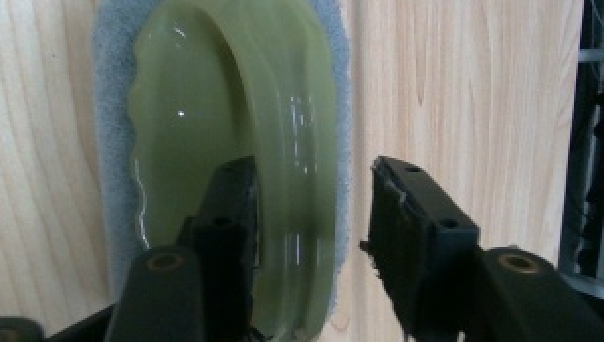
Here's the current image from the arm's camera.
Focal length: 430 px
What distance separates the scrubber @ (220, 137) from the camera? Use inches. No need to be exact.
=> 4
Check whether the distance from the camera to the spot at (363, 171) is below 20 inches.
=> Yes.
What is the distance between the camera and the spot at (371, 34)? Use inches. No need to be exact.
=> 8
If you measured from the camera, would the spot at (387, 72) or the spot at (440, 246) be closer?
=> spot at (440, 246)
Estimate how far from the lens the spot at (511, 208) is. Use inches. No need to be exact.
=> 13
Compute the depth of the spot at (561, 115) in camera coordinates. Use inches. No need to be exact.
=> 14
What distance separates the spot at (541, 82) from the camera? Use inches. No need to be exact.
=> 12
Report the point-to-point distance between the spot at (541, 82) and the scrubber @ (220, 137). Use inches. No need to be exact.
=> 11
